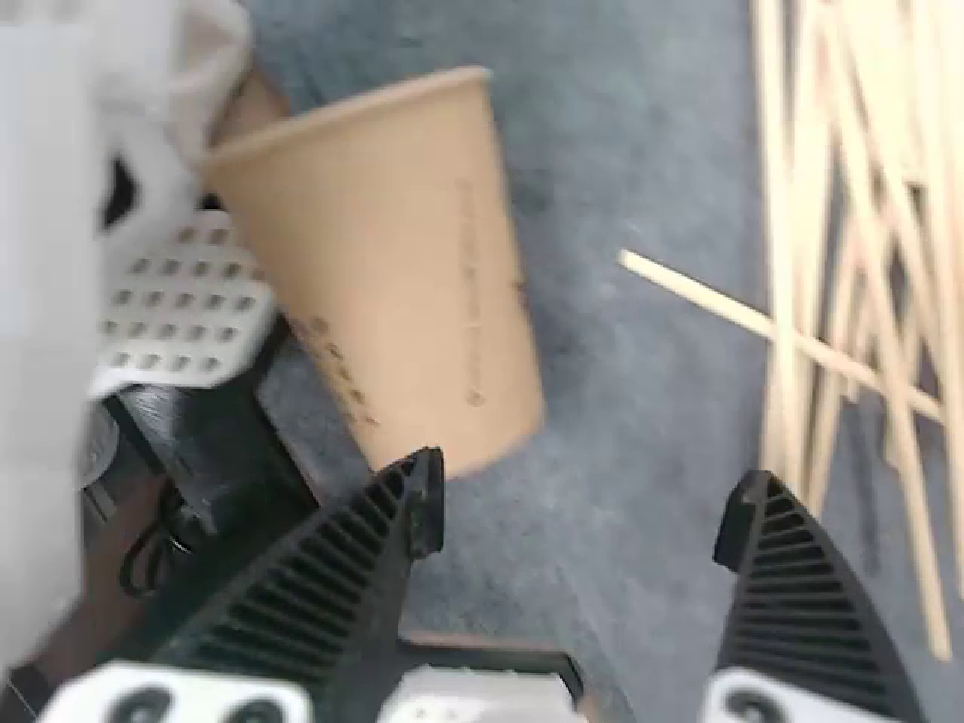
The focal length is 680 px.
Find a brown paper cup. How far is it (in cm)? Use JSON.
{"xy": [366, 202], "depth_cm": 14.3}
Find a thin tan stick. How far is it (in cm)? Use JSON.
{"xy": [854, 154], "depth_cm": 19.4}
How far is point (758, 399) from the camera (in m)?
0.218
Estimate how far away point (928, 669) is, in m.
0.237
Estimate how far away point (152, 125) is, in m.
0.149
